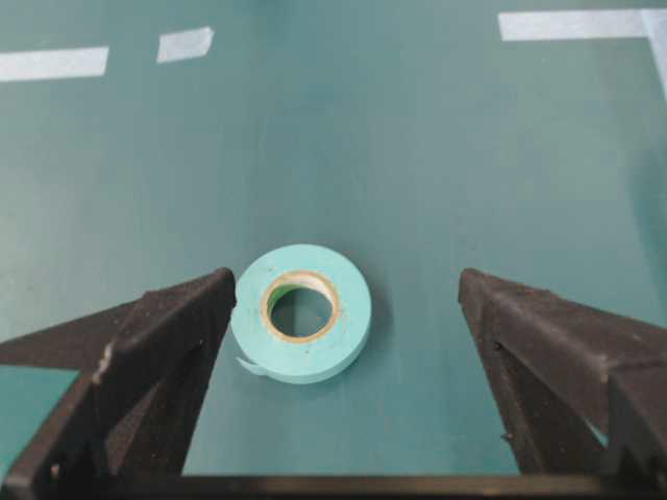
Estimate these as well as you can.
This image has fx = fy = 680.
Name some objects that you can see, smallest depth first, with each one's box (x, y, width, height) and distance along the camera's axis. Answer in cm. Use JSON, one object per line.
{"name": "green tape roll", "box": [231, 245, 140, 139], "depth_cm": 24.6}
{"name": "white tape strip", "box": [498, 9, 148, 32], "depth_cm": 32.7}
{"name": "white tape strip", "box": [0, 47, 108, 35], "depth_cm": 33.3}
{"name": "white tape strip", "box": [156, 27, 59, 37], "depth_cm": 33.4}

